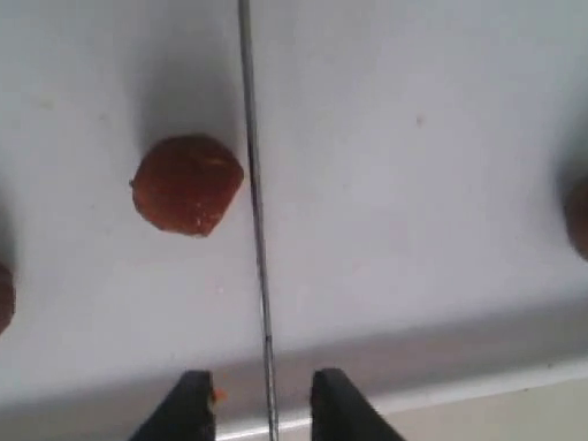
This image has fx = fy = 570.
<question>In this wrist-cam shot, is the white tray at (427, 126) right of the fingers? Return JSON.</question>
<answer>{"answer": true}</answer>
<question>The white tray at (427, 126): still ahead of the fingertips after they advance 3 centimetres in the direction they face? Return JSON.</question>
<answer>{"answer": true}</answer>
